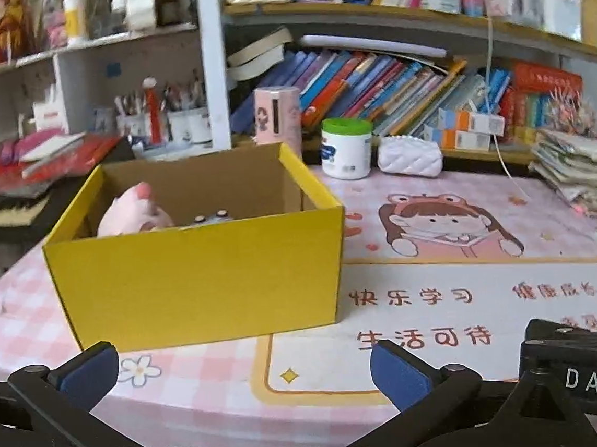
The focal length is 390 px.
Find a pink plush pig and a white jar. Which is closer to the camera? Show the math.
Pink plush pig: at (132, 214), depth ≈ 32.9 cm
White jar: at (347, 139), depth ≈ 65.5 cm
Comparison: 32.9 < 65.5
Closer to the camera: pink plush pig
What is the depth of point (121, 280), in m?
0.30
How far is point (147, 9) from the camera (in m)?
0.63
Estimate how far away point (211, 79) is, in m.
0.73
